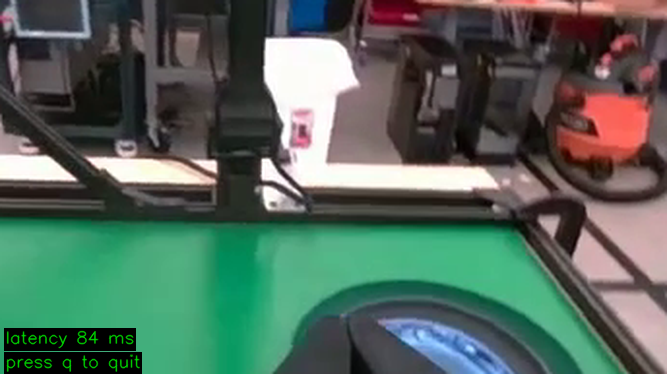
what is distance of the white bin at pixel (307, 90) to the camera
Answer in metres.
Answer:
About 2.39 meters from the camera.
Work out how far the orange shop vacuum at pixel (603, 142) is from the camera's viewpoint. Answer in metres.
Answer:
It's about 3.03 meters away.
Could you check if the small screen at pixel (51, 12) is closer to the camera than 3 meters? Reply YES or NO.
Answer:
YES
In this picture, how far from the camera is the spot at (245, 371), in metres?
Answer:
Approximately 0.54 meters.
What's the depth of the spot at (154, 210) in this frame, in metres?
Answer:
About 0.74 meters from the camera.
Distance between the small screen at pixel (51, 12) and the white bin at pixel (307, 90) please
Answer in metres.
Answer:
~1.07 meters
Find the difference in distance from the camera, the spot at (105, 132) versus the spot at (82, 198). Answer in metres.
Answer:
I'd say 2.08 meters.
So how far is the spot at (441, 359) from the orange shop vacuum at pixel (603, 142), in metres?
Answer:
Roughly 2.78 meters in a straight line.
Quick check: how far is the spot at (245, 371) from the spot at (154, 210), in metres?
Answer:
The distance is about 0.28 meters.
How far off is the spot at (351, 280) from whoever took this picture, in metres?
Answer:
Approximately 0.68 meters.
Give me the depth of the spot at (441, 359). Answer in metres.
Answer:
It's roughly 0.53 meters from the lens.
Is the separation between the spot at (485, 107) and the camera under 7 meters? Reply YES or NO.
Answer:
YES
